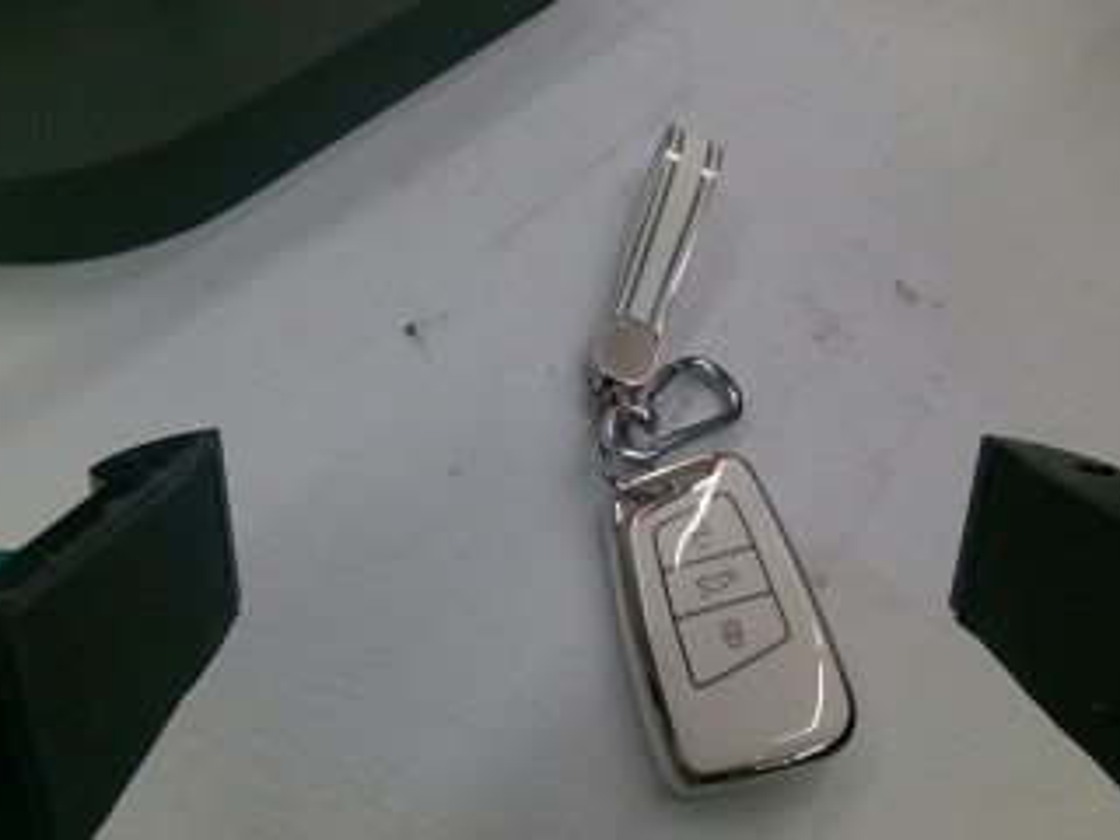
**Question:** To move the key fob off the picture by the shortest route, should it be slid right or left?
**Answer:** right

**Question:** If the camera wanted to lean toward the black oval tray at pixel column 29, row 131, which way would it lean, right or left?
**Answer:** left

